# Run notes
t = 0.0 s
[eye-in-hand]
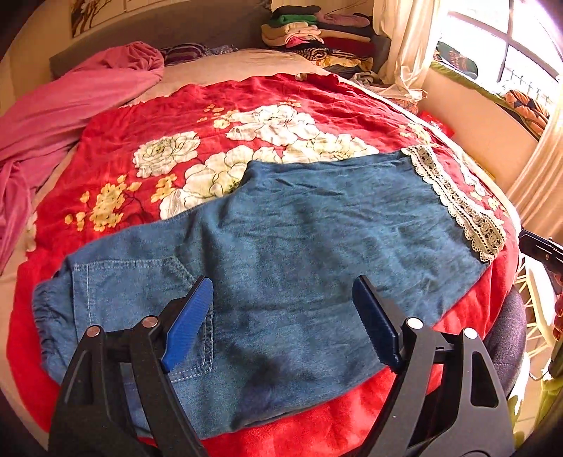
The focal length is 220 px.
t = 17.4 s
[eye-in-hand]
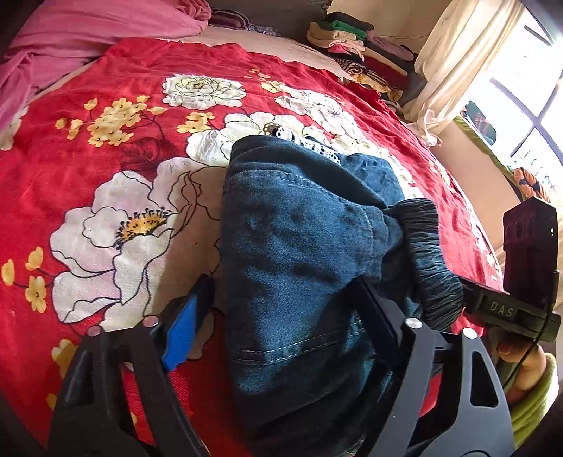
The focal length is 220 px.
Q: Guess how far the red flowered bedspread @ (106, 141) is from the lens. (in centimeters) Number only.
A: 13.8
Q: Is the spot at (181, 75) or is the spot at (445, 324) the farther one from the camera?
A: spot at (181, 75)
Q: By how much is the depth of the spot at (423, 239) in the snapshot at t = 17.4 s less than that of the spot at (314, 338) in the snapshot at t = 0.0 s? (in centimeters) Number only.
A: 2.6
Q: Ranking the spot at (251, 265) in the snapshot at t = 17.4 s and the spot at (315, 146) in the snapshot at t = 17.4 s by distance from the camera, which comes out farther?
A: spot at (315, 146) in the snapshot at t = 17.4 s
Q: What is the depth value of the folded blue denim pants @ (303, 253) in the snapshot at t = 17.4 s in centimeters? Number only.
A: 9.1
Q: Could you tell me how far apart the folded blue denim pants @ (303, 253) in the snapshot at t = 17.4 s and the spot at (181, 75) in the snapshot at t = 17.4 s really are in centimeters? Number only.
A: 29.0
